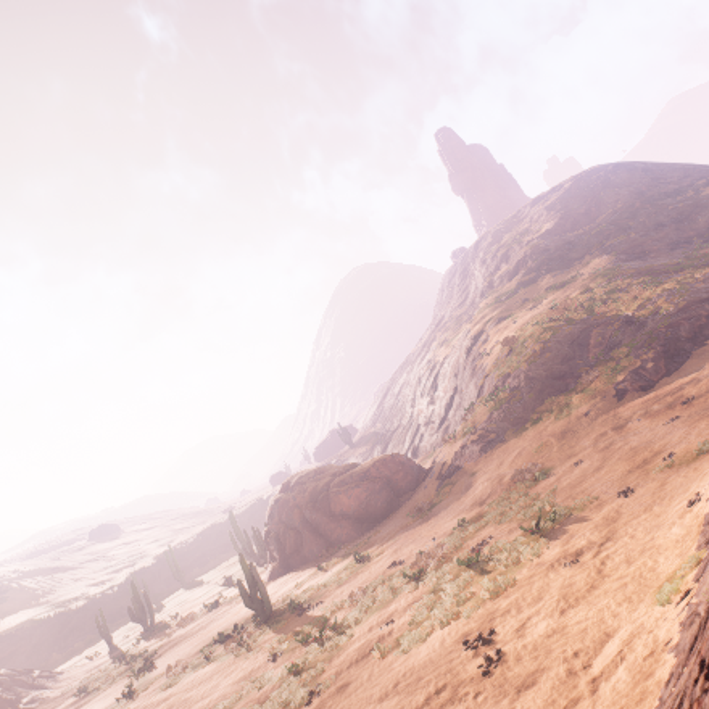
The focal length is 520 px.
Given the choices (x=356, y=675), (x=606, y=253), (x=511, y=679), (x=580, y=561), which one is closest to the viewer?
(x=511, y=679)

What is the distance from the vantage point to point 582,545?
44.0 feet

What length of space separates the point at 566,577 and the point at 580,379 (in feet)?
64.3

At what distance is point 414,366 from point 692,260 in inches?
1574

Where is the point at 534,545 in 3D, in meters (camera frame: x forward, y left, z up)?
(14.89, -5.08, -5.26)

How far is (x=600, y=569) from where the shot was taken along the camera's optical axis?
11691mm

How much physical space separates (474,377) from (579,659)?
32857 mm

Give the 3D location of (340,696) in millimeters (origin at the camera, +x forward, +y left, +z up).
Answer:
(13067, 253, -7855)

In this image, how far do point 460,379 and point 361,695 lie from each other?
37867 millimetres

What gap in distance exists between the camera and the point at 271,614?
80.9 feet

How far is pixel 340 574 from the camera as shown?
25.0m

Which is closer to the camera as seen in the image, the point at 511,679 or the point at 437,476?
the point at 511,679

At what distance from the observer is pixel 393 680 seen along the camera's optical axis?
12.3m

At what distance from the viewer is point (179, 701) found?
64.6 ft

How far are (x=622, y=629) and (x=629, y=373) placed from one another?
2132cm

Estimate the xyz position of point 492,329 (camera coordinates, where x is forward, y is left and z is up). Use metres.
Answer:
(47.24, -12.91, 2.48)

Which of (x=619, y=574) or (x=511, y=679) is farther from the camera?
(x=619, y=574)

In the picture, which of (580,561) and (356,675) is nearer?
(580,561)

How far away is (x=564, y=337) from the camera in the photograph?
34.0m

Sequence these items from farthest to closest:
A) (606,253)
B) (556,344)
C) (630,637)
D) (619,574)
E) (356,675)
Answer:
1. (606,253)
2. (556,344)
3. (356,675)
4. (619,574)
5. (630,637)

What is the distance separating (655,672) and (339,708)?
25.4ft

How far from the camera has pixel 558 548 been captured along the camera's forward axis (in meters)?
14.1

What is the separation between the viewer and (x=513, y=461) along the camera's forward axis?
25.9 m
